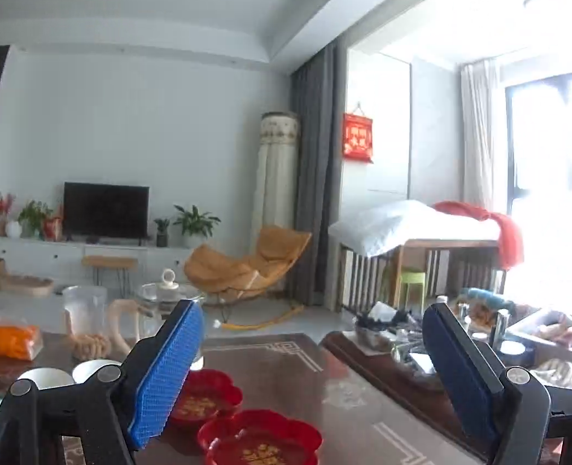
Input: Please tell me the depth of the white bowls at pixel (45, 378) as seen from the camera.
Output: Approximately 0.45 meters.
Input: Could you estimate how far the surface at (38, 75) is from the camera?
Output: It's 2.48 meters away.
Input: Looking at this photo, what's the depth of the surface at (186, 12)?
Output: Around 2.53 meters.
